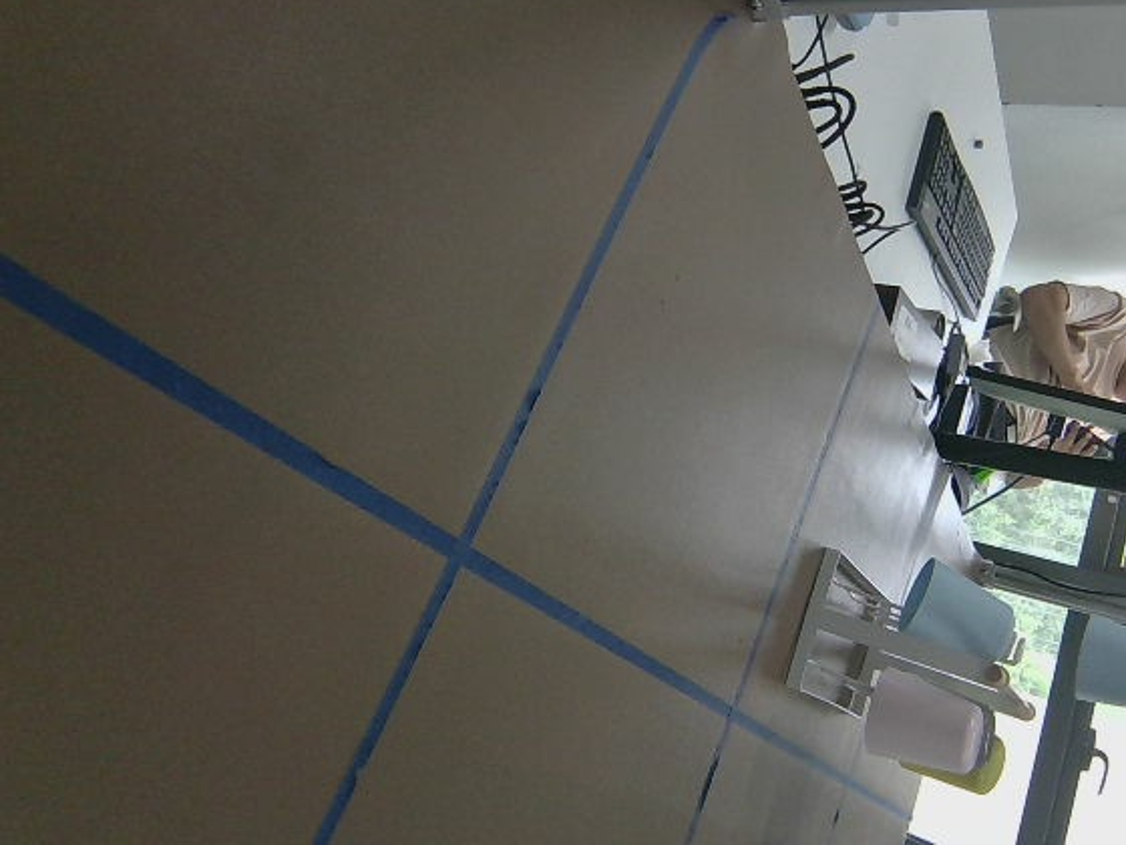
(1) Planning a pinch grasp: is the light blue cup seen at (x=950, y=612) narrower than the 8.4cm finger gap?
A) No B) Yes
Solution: B
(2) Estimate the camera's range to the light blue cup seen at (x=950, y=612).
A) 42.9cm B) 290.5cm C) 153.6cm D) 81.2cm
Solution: D
